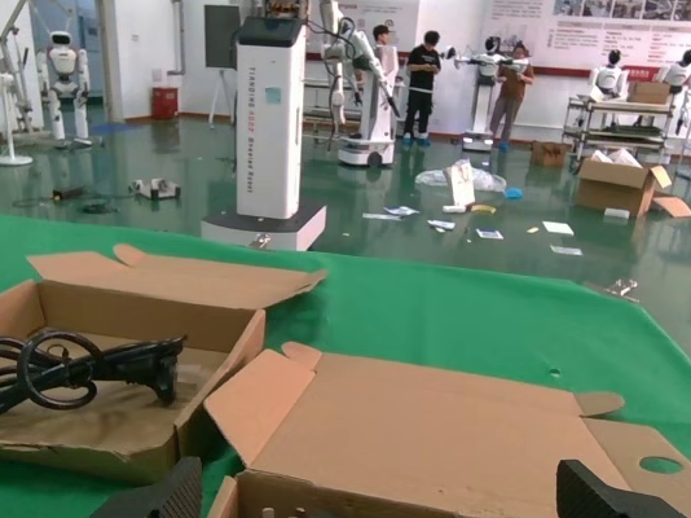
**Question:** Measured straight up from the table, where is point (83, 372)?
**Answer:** Its height is 4.0 cm.

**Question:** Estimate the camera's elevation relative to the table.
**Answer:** The camera is at 27.6 cm.

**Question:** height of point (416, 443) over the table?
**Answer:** Its height is 3.7 cm.

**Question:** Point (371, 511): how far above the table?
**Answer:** Its height is 4.7 cm.

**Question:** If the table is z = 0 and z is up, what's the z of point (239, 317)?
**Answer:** Its height is 3.6 cm.

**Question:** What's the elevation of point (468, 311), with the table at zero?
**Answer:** Its height is 0.0 cm.

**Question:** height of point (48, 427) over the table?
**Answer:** It's 0.0 cm up.

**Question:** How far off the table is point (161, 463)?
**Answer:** It's 3.3 cm up.

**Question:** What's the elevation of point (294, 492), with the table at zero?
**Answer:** It's 5.1 cm up.

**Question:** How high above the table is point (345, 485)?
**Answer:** Its height is 5.3 cm.

